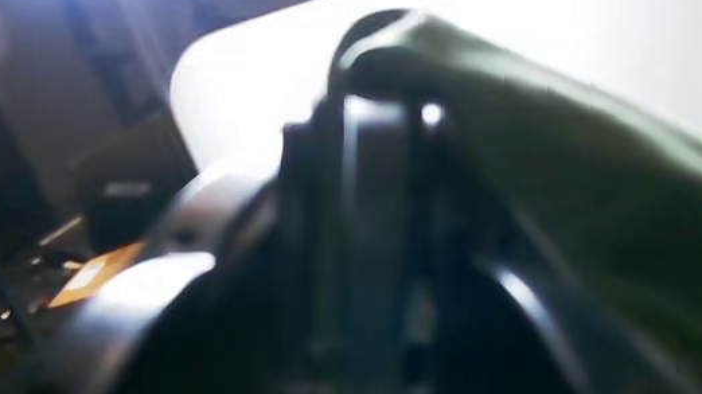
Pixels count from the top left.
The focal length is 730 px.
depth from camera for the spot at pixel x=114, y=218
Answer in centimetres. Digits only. 102.9
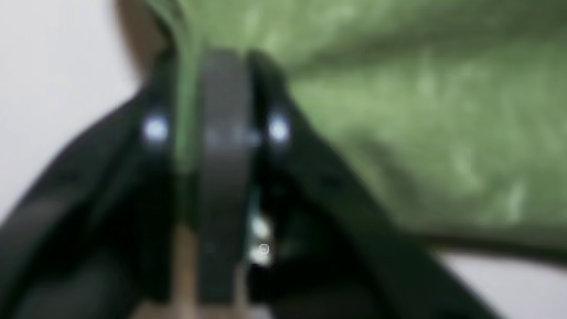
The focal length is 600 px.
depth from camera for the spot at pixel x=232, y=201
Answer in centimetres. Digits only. 9.6
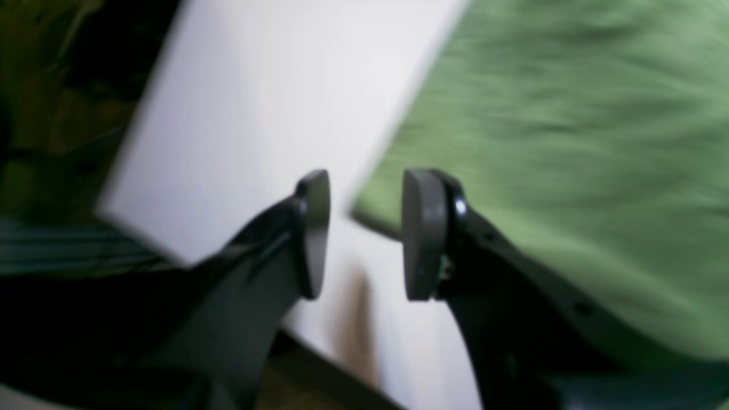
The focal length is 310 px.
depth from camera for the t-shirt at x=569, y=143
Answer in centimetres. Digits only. 16.8
